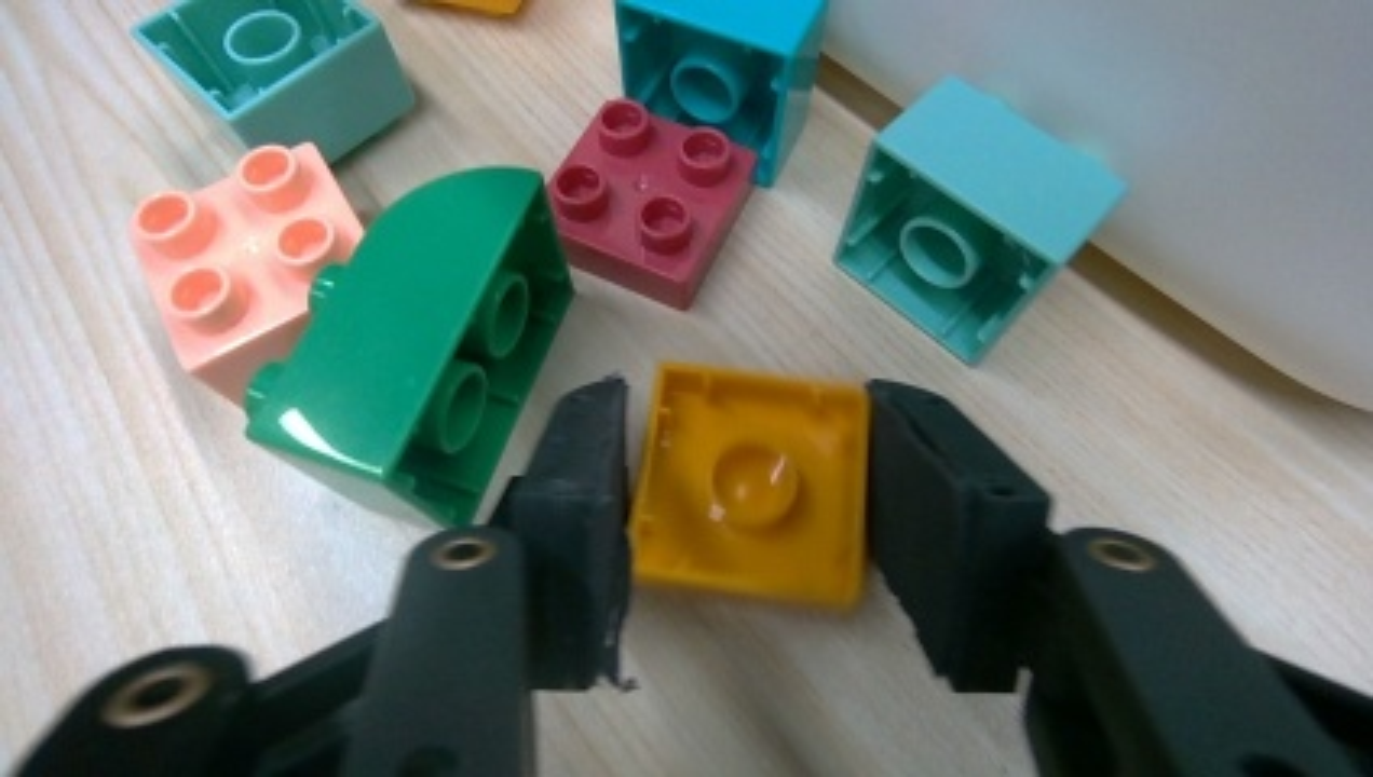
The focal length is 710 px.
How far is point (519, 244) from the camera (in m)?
0.104
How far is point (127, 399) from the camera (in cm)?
11.9
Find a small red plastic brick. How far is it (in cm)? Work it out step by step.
Location: (649, 186)
Edges: (569, 159), (722, 236)
Span in pixels = sqrt((722 - 569)^2 + (236 - 159)^2) = 171 px
True span ≈ 3.0 cm
Depth = focal length * true span / span in pixels = 710 * 3.0 / 171 = 12.5 cm
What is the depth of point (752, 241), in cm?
13.2
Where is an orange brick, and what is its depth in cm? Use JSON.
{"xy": [234, 241], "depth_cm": 10.9}
